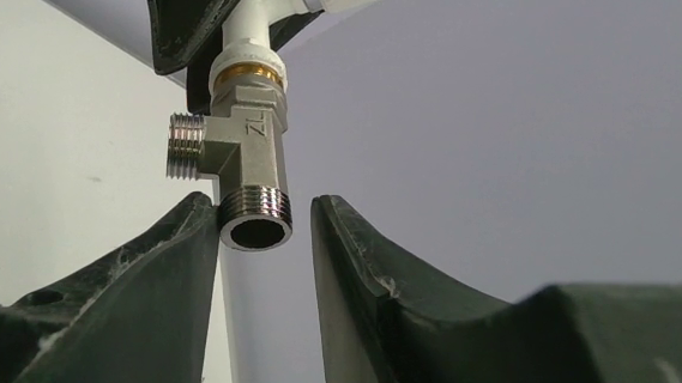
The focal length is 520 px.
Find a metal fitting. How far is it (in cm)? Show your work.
Location: (225, 146)
Opposite edges: (168, 163), (283, 157)
Apparent size = √((283 − 168)² + (163 − 157)²) = 115 px
Physical size ≈ 3.7 cm
Distance = focal length × physical size / apparent size = 520 × 3.7 / 115 = 16.7 cm
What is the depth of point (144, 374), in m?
0.071
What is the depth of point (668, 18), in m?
0.653
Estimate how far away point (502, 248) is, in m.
0.676
